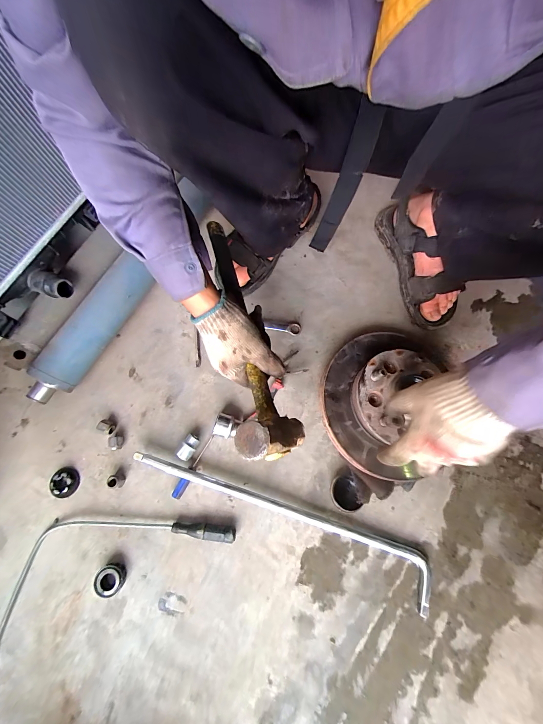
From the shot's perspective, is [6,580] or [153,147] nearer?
[153,147]

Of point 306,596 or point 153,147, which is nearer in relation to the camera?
point 153,147

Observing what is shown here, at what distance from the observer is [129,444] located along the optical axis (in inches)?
19.72

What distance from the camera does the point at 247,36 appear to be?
0.518 feet

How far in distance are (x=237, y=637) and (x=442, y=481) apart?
407mm

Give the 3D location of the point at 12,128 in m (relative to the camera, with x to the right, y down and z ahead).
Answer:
(-0.343, -0.309, 0.379)

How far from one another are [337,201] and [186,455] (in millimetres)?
459

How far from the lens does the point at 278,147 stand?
0.262 metres

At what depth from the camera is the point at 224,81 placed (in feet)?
0.613

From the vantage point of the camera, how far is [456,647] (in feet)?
1.386

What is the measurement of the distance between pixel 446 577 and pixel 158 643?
0.452 meters

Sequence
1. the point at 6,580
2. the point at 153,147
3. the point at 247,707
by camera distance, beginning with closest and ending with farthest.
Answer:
the point at 153,147 < the point at 247,707 < the point at 6,580

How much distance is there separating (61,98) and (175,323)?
0.353 metres

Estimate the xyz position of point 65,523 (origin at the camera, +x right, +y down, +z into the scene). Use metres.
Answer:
(-0.336, 0.263, 0.467)

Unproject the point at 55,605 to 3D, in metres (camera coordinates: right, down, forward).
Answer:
(-0.330, 0.372, 0.437)

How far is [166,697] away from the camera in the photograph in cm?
40.8

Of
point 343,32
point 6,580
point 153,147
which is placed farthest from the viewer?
point 6,580

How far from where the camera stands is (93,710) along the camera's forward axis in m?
0.405

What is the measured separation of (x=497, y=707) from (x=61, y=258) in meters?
0.965

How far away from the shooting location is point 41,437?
50.4 centimetres

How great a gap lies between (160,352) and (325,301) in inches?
13.38

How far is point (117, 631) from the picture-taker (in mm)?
431

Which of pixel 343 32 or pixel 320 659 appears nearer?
pixel 343 32
